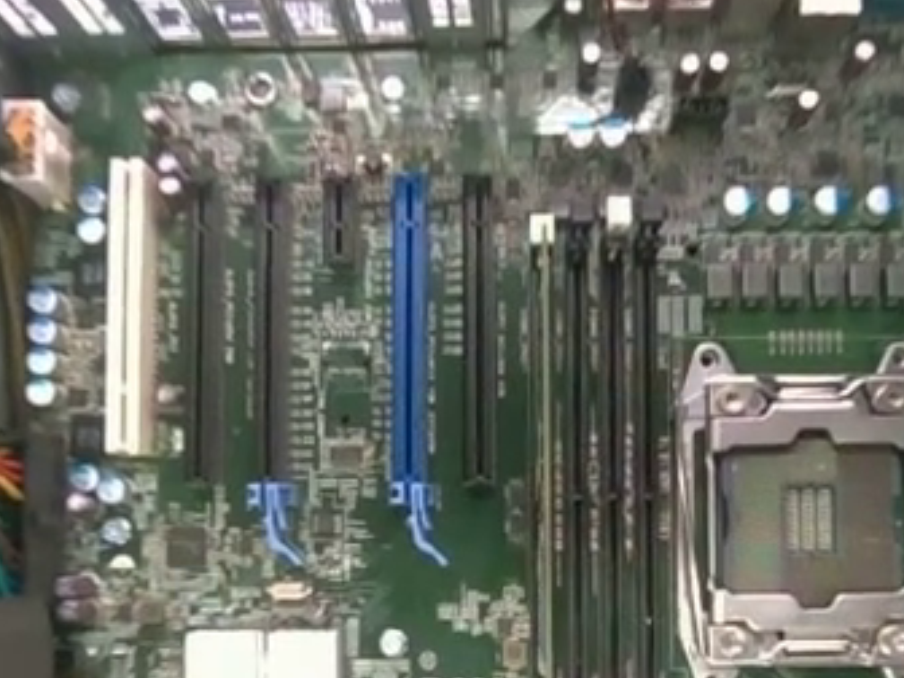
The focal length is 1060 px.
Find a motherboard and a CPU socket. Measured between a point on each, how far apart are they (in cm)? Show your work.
Motherboard: pixel (587, 423), depth ≈ 31.0 cm
CPU socket: pixel (813, 552), depth ≈ 30.5 cm
Difference across the image ≈ 7.5 cm
Depth difference = 31.0 - 30.5 = 0.5 cm
Distance = √(difference across the image² + depth difference²) = √(7.5² + 0.5²) = 7.5 cm
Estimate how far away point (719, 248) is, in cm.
31.3
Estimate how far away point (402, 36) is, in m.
0.314
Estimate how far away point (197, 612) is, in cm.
31.4
